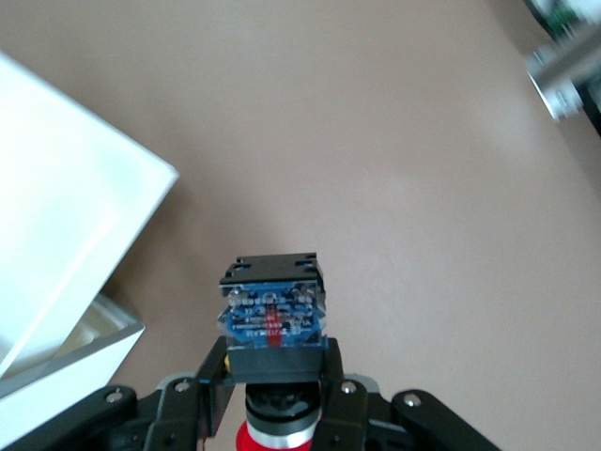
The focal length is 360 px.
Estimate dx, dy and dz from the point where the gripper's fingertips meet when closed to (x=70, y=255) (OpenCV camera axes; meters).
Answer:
(-0.192, -0.035, 0.152)

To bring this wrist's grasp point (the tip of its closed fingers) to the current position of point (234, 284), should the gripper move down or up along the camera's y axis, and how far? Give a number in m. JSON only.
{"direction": "up", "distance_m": 0.040}

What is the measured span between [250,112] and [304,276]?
37.1cm

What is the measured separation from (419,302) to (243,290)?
14.08 inches

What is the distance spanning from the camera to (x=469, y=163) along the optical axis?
443mm

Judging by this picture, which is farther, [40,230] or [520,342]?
[520,342]

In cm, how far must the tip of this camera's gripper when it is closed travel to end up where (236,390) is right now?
31.1

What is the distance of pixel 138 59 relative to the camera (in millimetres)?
462

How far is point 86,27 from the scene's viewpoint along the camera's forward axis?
0.467m

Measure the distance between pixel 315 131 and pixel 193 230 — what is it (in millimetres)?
194

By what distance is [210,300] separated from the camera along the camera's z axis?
17.45 inches

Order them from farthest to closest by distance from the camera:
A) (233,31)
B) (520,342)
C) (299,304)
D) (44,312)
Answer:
(233,31) → (520,342) → (44,312) → (299,304)

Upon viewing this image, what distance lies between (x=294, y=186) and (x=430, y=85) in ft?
0.695

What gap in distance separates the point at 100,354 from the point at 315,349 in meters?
0.327

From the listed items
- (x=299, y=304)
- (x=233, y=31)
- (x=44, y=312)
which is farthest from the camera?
(x=233, y=31)

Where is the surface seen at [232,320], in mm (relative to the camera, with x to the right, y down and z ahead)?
(-24, 32, 124)

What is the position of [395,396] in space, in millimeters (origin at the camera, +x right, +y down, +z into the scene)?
(29, 53, 112)

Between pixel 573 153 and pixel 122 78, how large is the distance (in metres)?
0.570

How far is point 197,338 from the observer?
0.441 m

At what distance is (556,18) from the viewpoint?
1.440 feet

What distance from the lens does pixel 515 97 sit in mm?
445

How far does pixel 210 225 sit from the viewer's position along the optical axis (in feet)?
1.471

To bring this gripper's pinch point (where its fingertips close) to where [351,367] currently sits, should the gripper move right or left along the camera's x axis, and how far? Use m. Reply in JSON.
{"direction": "right", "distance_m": 0.069}

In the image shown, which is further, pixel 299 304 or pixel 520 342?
pixel 520 342

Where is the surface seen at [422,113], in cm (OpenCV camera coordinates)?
(14.8, -14.1, 44.9)

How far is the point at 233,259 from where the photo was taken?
1.462 feet
